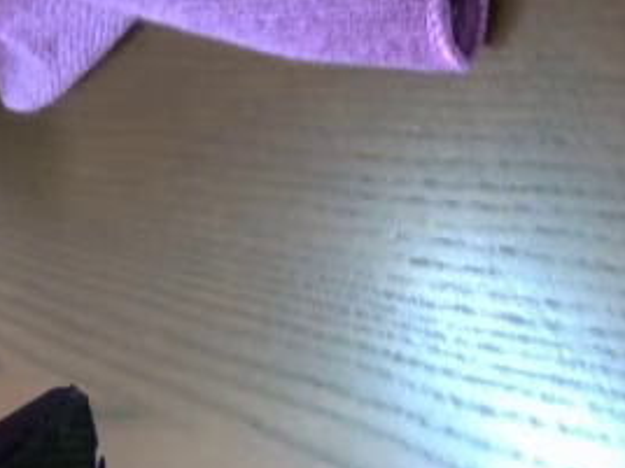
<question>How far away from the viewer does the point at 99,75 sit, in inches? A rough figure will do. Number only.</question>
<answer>9</answer>
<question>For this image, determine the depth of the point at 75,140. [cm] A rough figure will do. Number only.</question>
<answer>25</answer>
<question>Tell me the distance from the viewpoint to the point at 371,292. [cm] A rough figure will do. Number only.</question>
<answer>20</answer>
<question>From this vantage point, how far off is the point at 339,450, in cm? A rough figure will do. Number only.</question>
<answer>22</answer>
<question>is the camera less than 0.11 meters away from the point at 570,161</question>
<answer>no</answer>
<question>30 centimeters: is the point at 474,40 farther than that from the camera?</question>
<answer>no</answer>
